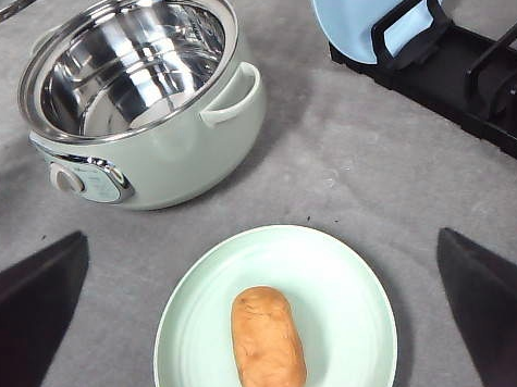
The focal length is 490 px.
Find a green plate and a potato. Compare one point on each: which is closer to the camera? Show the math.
Green plate: pixel (342, 309), depth ≈ 42.2 cm
Potato: pixel (269, 357), depth ≈ 36.5 cm
Depths: 36.5 < 42.2
Answer: potato
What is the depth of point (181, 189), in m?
0.494
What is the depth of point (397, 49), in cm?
58.1
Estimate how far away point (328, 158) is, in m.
0.533
